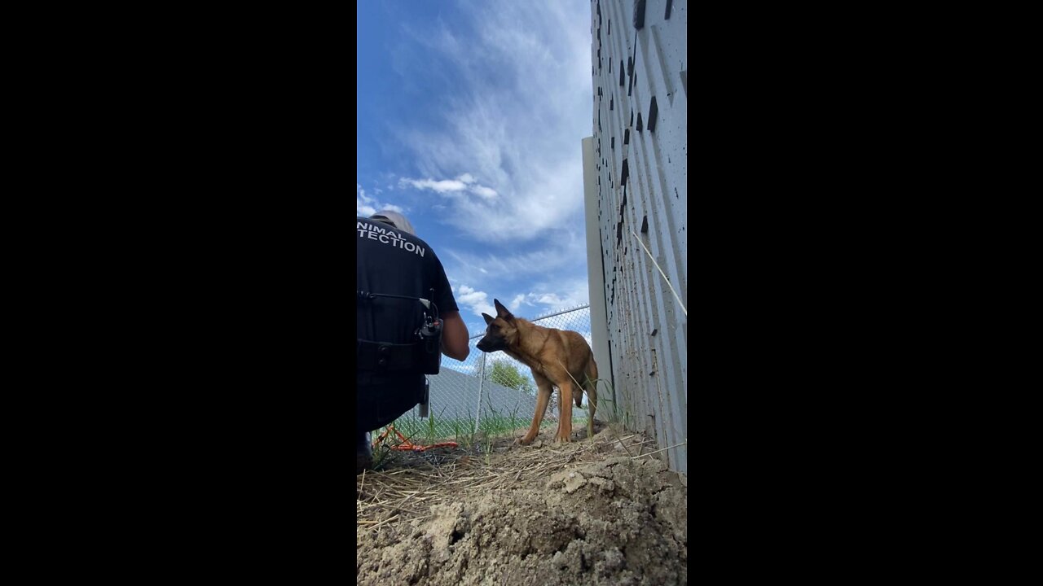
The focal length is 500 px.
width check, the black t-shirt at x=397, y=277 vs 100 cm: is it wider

Nope.

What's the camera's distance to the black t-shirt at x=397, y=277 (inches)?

75.6 in.

